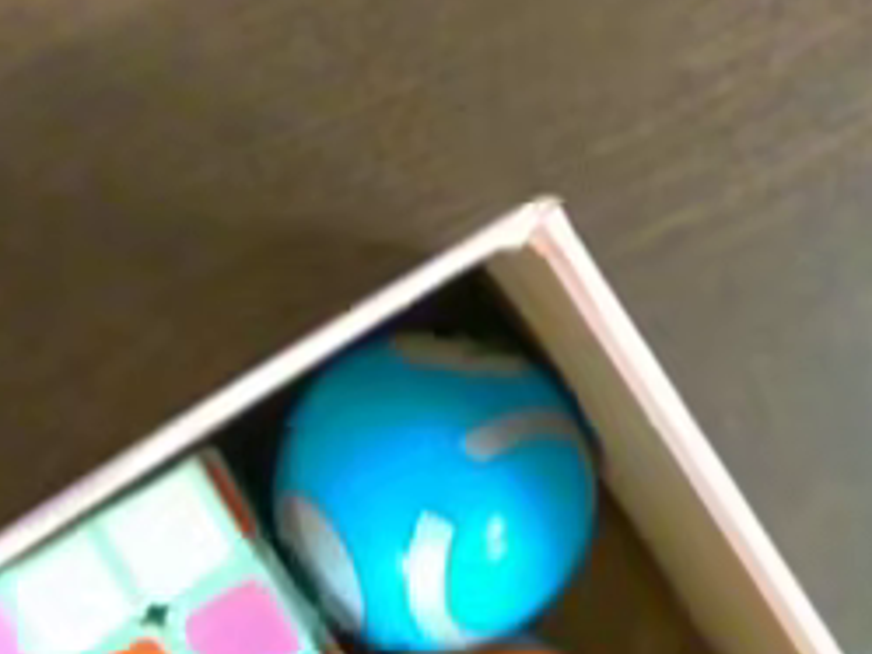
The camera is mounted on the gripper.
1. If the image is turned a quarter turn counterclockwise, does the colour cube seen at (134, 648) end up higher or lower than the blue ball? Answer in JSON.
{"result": "lower"}
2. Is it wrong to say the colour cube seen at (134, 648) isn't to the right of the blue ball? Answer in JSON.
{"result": "no"}
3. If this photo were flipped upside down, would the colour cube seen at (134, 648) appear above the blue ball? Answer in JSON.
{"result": "yes"}
